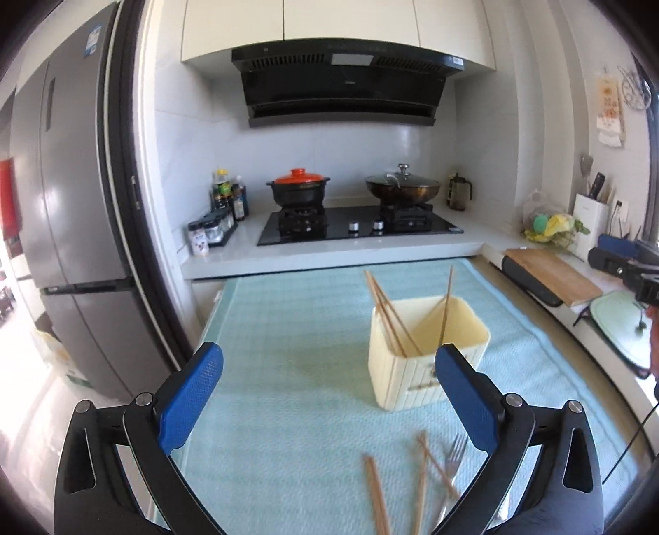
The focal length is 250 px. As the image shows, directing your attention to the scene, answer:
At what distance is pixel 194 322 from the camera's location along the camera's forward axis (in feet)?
2.521

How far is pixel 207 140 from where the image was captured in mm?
926

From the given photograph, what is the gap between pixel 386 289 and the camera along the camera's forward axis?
65.1cm

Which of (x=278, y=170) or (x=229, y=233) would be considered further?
(x=278, y=170)

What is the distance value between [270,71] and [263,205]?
65.2 cm

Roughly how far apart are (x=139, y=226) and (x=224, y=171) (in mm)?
573

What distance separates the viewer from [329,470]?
261 millimetres

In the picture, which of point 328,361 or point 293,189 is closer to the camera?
point 328,361

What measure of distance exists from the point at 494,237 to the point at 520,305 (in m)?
0.367

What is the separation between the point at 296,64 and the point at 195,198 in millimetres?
659

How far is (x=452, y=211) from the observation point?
114.4cm

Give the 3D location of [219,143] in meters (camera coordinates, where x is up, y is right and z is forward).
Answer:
(0.622, -0.523, 1.037)

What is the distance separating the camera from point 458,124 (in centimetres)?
105.1

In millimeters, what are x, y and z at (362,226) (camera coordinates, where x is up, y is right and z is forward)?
(164, 126, 900)

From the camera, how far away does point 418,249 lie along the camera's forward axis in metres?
0.758

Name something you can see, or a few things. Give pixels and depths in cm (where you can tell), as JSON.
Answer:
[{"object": "metal fork", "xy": [451, 465], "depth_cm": 24.0}, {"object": "cutting board", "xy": [551, 274]}, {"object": "fridge", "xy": [74, 226]}, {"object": "red-lidded pot", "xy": [298, 187], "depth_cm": 86.8}, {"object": "gas hob", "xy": [358, 224], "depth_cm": 85.5}, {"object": "wok", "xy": [401, 187], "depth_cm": 83.8}]

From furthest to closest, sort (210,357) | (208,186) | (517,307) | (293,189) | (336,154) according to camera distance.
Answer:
(336,154) > (208,186) > (293,189) > (517,307) > (210,357)

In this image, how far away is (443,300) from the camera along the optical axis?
392 mm
